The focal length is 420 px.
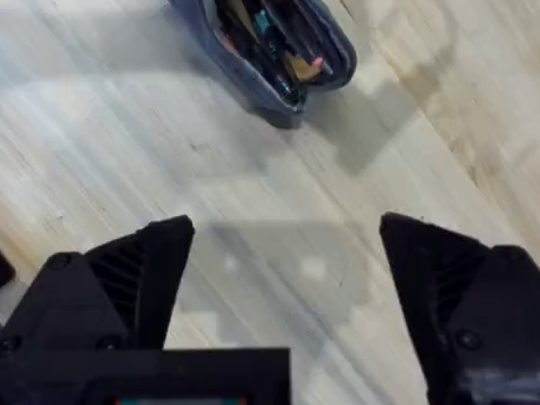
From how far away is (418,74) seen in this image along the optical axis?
43.1cm

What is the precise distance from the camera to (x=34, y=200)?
0.390 metres

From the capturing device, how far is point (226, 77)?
0.408 meters

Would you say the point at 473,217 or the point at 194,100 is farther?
the point at 473,217

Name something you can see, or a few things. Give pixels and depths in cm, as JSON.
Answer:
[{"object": "bag", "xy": [255, 49], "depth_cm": 37.0}]

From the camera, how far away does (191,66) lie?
1.327ft

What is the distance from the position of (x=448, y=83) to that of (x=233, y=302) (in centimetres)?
32.0

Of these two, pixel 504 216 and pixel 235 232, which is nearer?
pixel 235 232

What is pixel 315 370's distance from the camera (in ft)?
1.397

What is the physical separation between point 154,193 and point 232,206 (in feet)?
0.248

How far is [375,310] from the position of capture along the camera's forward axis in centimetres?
43.2

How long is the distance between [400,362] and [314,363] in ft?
0.306

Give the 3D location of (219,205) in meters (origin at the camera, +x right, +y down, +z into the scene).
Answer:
(-0.049, 0.003, 0.410)

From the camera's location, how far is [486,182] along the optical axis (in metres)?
0.442

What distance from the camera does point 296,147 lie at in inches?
16.45

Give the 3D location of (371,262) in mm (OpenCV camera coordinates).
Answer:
(105, 62, 430)

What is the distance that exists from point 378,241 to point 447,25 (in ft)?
0.793
